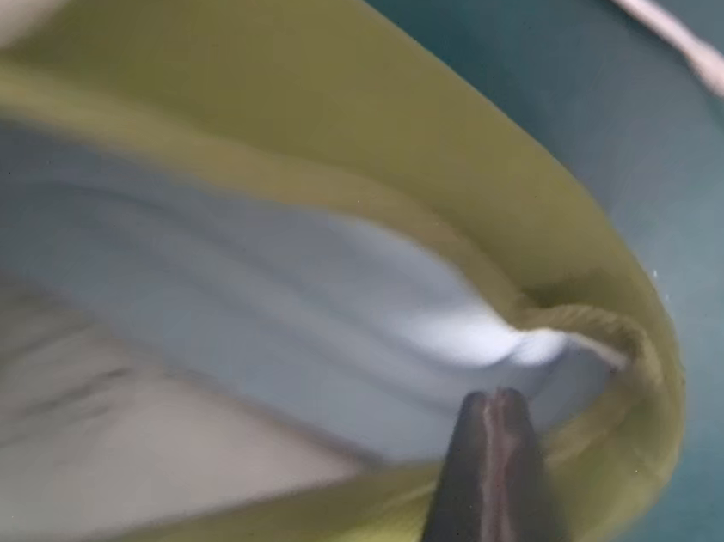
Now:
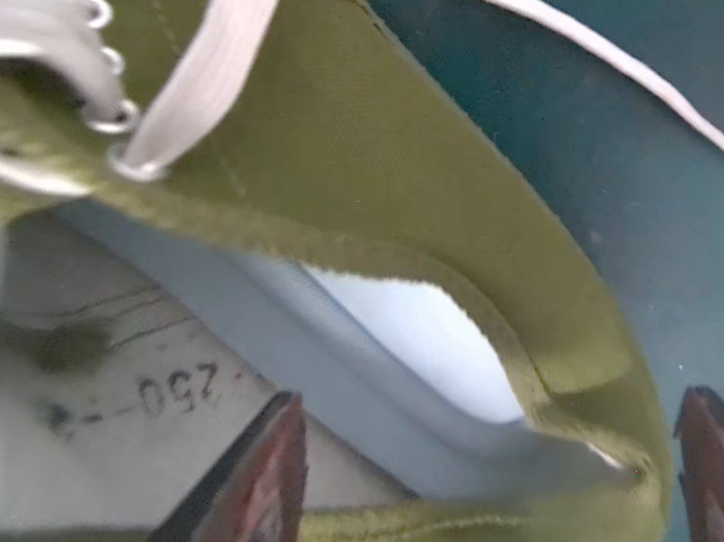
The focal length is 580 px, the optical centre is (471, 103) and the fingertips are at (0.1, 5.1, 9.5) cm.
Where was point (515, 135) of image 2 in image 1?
[439, 35]
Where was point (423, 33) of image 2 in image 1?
out of view
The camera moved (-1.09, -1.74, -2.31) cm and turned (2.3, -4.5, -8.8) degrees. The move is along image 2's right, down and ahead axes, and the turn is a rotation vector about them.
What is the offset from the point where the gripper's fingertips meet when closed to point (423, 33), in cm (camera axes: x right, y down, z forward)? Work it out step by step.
In image 1: out of view, so can't triangulate
Estimated depth ~ 17.4 cm
Right of the camera ~ -1.4 cm
Down from the camera ~ -1.9 cm
Offset = (right, down, depth) - fingertips = (-1.4, -1.9, 17.4) - (0.1, 5.1, 9.5) = (-1.5, -7.0, 7.9) cm
Is that point where the fingertips would close? no
